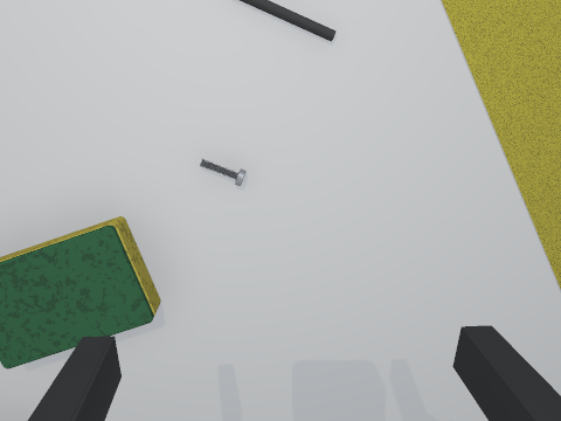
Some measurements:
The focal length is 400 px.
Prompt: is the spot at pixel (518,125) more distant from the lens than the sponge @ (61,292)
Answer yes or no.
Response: Yes.

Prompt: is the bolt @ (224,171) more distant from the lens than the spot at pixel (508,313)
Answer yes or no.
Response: No.

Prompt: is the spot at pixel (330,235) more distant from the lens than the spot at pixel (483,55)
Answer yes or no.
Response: No.

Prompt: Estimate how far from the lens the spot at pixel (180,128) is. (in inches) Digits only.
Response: 10.2

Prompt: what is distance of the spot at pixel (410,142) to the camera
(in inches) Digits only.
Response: 10.8

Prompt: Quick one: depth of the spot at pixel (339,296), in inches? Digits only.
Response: 11.7

